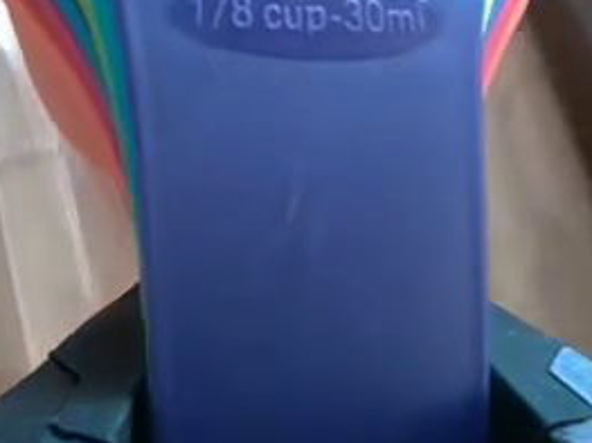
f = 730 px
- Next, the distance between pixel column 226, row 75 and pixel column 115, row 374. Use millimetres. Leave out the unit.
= 30
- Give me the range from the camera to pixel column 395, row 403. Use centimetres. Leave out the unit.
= 7.1
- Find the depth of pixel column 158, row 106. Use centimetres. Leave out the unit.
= 6.8
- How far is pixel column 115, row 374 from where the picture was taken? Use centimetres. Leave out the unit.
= 6.9
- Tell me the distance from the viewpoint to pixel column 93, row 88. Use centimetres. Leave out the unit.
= 7.7
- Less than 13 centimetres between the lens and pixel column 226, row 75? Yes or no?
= yes
